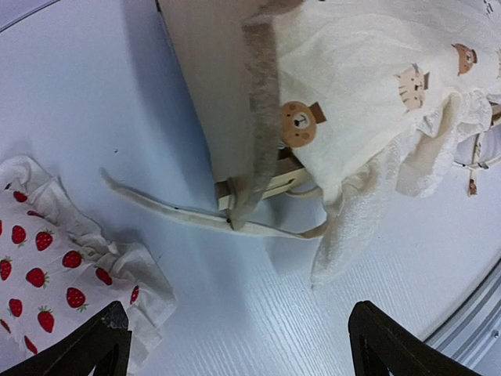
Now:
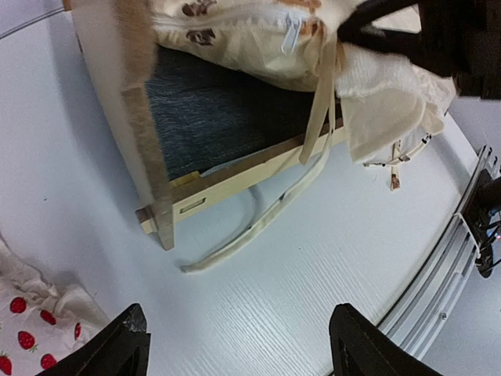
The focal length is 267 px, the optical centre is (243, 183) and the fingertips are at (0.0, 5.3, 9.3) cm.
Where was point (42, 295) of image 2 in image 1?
[100, 252]
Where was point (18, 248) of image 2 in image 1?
[78, 199]
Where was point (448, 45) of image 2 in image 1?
out of view
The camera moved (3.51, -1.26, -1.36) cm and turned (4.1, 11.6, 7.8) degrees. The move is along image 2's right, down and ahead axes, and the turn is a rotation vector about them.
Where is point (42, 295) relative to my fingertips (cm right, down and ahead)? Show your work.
Match in image 1: (100, 252)
Lens distortion: too large to triangulate
Depth by eye ~ 18.8 cm
Right of the camera ~ -19.0 cm
Down from the camera ~ 10.6 cm
Offset = (right, down, depth) - fingertips = (-19.0, 10.6, 18.8) - (0.0, 5.3, 9.3) = (-19.0, 5.3, 9.5) cm
Is that point where the fingertips would close? no
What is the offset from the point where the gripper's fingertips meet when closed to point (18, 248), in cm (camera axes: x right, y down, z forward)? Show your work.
Match in image 1: (78, 199)
Lens distortion: too large to triangulate
Depth by eye ~ 20.8 cm
Right of the camera ~ -24.0 cm
Down from the camera ~ 6.9 cm
Offset = (right, down, depth) - fingertips = (-24.0, 6.9, 20.8) - (0.0, 5.3, 9.3) = (-24.0, 1.6, 11.5) cm
Is that point where the fingertips would close? no
